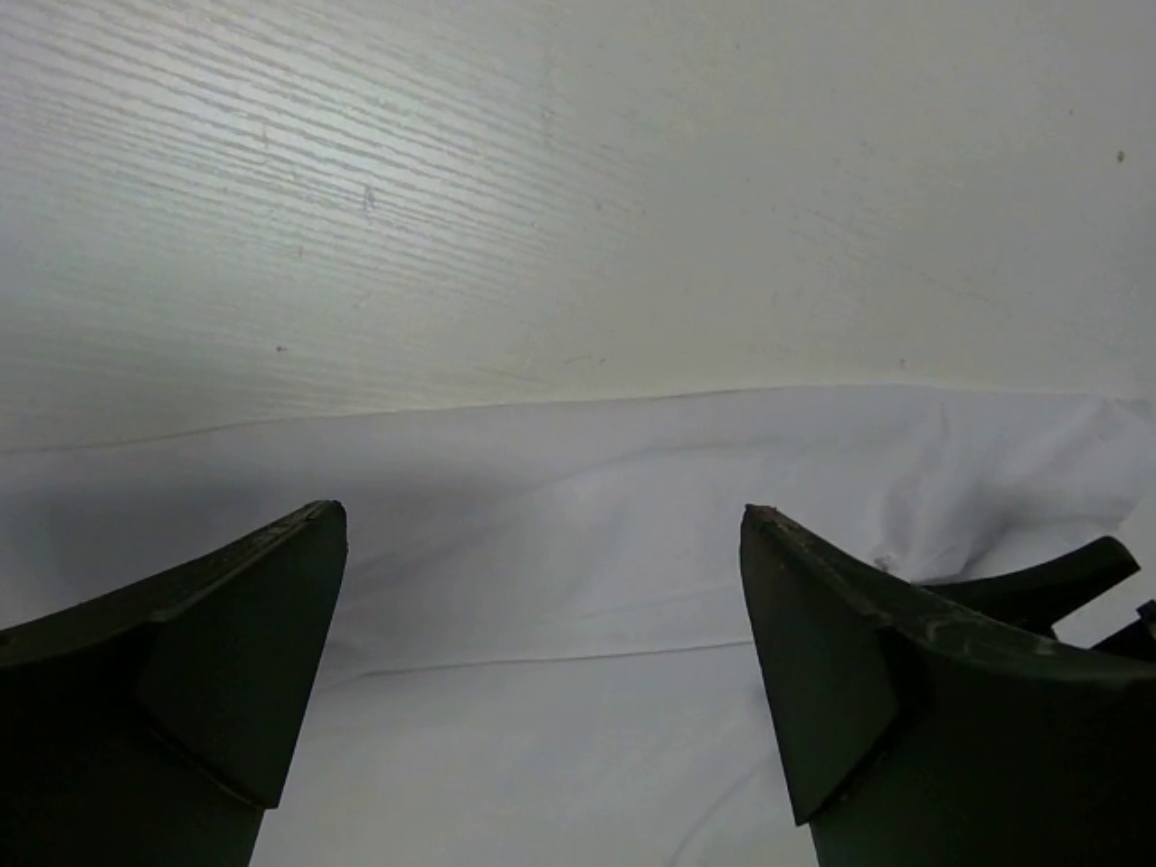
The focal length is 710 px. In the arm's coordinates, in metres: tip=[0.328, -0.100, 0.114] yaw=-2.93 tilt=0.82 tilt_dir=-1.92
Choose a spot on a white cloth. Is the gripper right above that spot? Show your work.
White cloth: pixel (539, 694)
Going straight down, the gripper lands at: (403, 436)
Offset right in the picture ≈ 0.050 m
Offset up in the picture ≈ -0.112 m
Picture right, in the arm's axes = (cos(yaw), sin(yaw)) = (cos(-2.93), sin(-2.93)) = (-0.978, -0.210)
Picture up, in the arm's axes = (-sin(yaw), cos(yaw)) = (0.210, -0.978)
Move = offset right * picture right + offset up * picture up = 0.050 * (-0.978, -0.210) + (-0.112) * (0.210, -0.978) = (-0.072, 0.099) m
New position = tip + move = (0.328, -0.100) + (-0.072, 0.099) = (0.256, -0.001) m
Distance to move = sqrt((-0.072)^2 + 0.099^2) = 0.122 m
Lined up (within 0.02 m)? 0.122 >= 0.02, so no
